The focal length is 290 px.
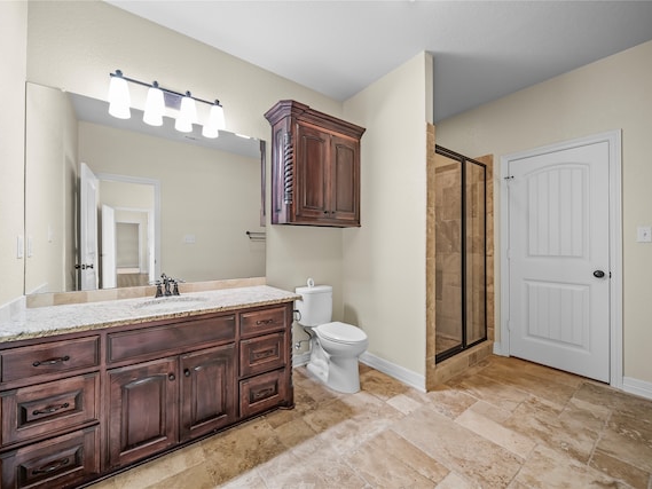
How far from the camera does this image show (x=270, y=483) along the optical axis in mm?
1356

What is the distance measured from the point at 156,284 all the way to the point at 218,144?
1133mm

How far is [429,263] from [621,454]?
1.43 meters

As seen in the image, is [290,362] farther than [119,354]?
Yes

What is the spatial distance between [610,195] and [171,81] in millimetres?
3482

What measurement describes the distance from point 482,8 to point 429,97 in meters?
0.59

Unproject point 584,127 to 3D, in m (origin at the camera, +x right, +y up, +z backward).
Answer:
(2.18, 0.99, -2.52)

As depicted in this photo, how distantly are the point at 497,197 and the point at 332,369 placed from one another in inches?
94.5

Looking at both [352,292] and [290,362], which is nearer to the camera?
[290,362]

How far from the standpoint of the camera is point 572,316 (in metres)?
2.63

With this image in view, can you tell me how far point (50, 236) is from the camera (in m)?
1.59

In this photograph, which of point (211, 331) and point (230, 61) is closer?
point (211, 331)

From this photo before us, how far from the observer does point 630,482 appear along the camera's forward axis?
1439 mm

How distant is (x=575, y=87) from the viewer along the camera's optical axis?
2561 millimetres

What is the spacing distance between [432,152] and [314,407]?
212 cm

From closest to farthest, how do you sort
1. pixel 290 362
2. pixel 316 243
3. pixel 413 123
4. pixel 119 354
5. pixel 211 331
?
pixel 119 354
pixel 211 331
pixel 290 362
pixel 413 123
pixel 316 243

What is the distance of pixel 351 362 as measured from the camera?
2235 mm

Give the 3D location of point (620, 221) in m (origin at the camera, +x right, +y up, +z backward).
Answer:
(2.29, 0.18, -2.35)

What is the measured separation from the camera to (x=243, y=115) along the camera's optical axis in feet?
7.62

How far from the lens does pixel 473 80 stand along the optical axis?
8.90ft

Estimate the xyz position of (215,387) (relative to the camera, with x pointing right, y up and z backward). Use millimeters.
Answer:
(-645, -833, -1635)

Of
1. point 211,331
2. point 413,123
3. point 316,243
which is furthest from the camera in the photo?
point 316,243

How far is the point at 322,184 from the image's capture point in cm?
246
